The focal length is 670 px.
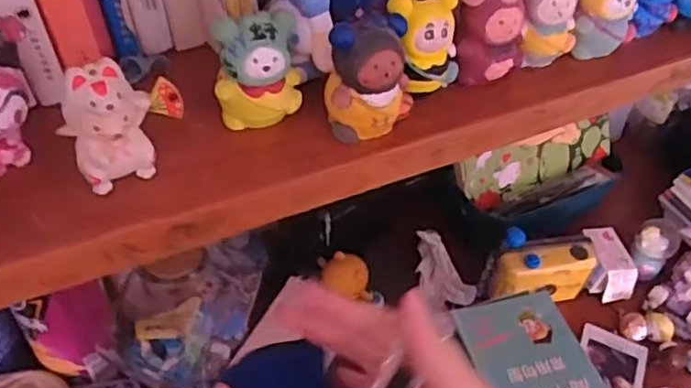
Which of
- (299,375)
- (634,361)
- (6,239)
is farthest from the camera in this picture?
(634,361)

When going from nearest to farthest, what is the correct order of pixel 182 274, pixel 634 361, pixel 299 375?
pixel 299 375 → pixel 182 274 → pixel 634 361

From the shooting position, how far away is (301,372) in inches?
15.11

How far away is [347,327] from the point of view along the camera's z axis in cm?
33.8

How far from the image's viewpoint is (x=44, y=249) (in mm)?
268

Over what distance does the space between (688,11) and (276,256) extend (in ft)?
1.468

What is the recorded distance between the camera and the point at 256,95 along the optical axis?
0.307 m

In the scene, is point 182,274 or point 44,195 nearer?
point 44,195

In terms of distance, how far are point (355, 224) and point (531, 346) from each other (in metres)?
0.239

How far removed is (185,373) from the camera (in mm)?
564

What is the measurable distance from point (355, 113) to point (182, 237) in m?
0.094

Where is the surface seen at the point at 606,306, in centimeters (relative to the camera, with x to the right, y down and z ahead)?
(27.4, 11.8, 68.8)

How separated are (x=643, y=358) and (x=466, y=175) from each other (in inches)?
10.08

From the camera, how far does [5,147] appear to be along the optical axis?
28.7cm

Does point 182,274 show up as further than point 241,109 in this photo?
Yes

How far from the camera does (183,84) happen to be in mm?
358

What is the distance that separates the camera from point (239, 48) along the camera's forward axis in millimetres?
293

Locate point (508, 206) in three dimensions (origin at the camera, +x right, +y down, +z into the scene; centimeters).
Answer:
(17.3, 1.3, 70.5)

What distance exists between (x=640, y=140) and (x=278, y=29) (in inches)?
27.88

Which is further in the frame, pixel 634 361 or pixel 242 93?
pixel 634 361

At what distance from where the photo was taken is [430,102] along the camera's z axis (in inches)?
13.65

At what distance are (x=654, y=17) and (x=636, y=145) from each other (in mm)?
524

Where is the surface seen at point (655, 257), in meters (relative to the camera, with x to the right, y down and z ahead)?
(0.336, 0.069, 0.708)
